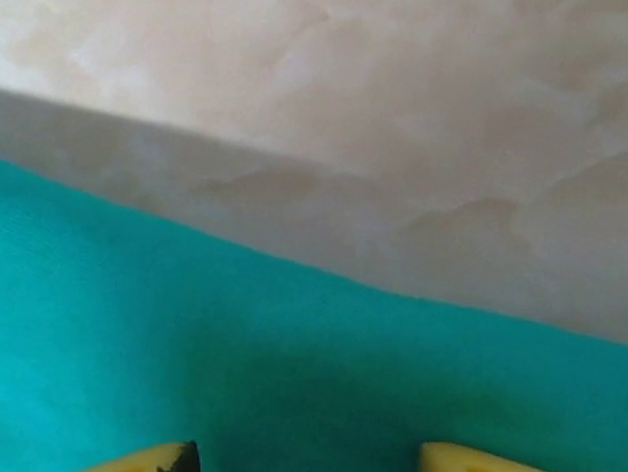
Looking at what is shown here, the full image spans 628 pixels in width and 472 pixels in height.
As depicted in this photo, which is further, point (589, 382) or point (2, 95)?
point (2, 95)

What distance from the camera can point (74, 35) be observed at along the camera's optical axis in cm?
12.3

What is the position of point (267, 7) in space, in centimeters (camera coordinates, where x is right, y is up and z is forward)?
(-0.9, 4.3, 11.7)

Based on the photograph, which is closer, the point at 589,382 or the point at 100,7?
the point at 589,382

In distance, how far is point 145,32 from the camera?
12.1 centimetres

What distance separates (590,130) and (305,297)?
0.058 metres

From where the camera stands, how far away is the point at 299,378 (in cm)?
10.8

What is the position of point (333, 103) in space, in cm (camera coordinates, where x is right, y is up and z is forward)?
(0.4, 2.5, 11.6)

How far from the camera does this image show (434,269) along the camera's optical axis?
11.5cm

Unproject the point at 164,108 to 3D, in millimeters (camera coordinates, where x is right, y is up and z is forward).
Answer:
(-29, 25, 121)

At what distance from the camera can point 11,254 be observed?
0.385ft

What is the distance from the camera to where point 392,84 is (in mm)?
114

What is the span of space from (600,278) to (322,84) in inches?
2.40

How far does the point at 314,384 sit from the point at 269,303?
0.63 inches

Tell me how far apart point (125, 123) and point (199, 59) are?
0.065 ft

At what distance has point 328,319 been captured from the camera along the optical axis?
0.108 m

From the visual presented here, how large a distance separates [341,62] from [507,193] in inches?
1.52

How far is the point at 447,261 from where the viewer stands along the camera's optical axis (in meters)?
0.114

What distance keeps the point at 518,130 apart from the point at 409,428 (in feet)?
0.182

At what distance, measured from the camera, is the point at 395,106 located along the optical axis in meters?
0.114
